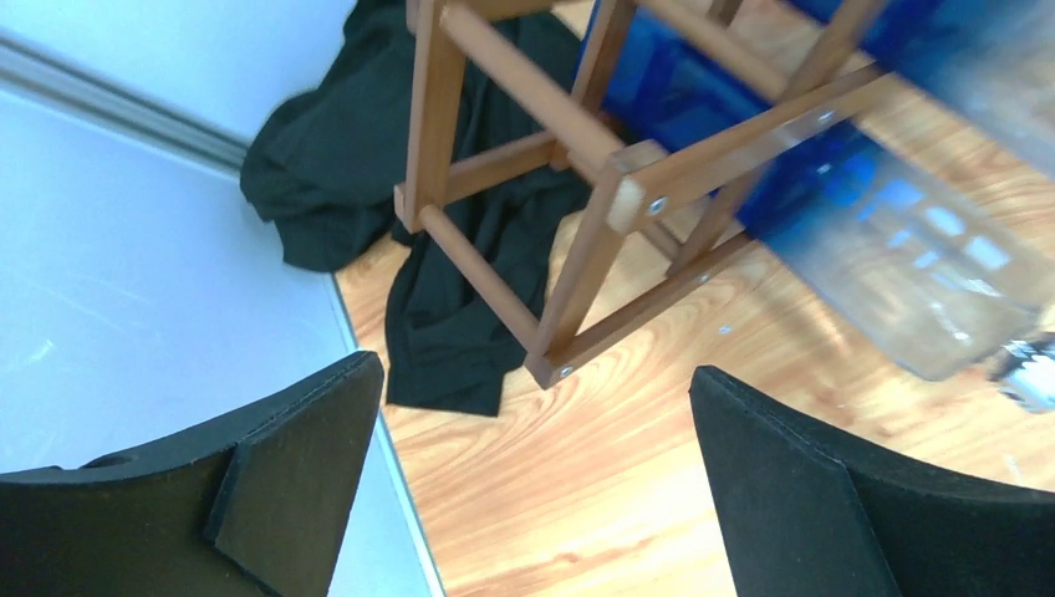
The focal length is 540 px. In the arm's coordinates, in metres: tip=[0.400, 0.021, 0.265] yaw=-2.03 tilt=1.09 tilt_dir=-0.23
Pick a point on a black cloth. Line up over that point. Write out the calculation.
Black cloth: pixel (324, 168)
Spot straight below the gripper: (685, 388)
Gap right in the picture ~ -0.250 m
Gap up in the picture ~ 0.163 m
Picture right, in the arm's axes = (cos(yaw), sin(yaw)) = (cos(-2.03), sin(-2.03)) = (-0.443, -0.896)
Picture up, in the arm's axes = (-sin(yaw), cos(yaw)) = (0.896, -0.443)
Move = gap right * picture right + gap up * picture up = -0.250 * (-0.443, -0.896) + 0.163 * (0.896, -0.443) = (0.257, 0.152) m
New position = tip + move = (0.400, 0.021) + (0.257, 0.152) = (0.657, 0.173) m
Distance to move = sqrt(0.257**2 + 0.152**2) = 0.299 m
Lined up already (within 0.02 m)? 0.299 >= 0.02, so no
